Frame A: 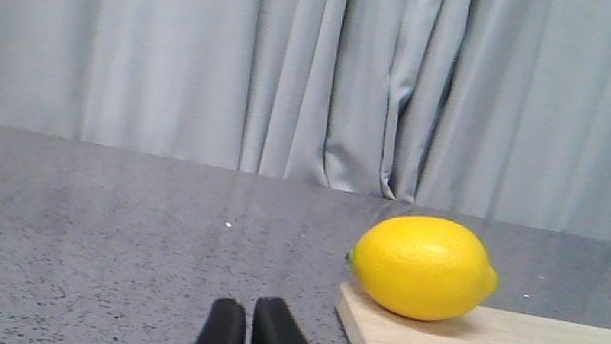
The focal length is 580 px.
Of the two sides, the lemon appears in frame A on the right.
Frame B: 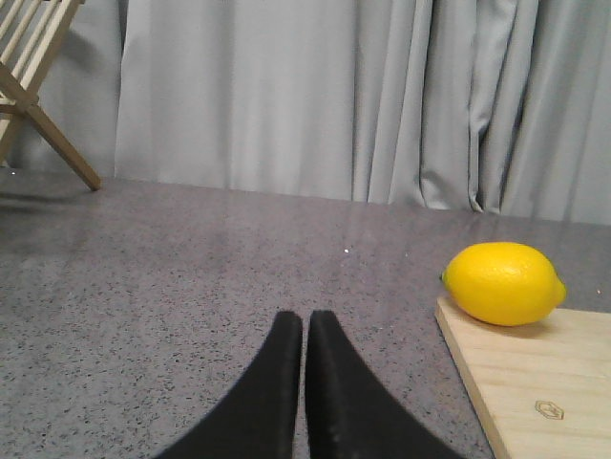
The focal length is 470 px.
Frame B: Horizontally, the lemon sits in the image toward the right.
